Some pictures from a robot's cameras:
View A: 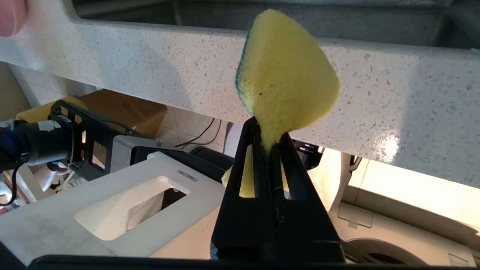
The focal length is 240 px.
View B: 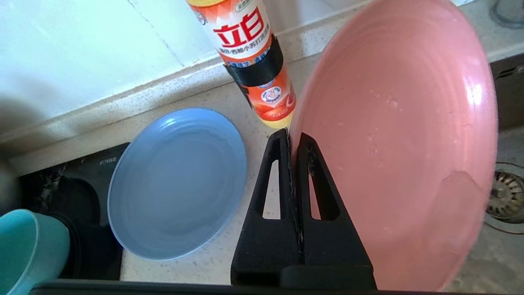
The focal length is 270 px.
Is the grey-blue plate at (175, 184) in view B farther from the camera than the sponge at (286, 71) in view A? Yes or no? yes
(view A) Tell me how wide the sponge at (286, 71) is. ~5.4 cm
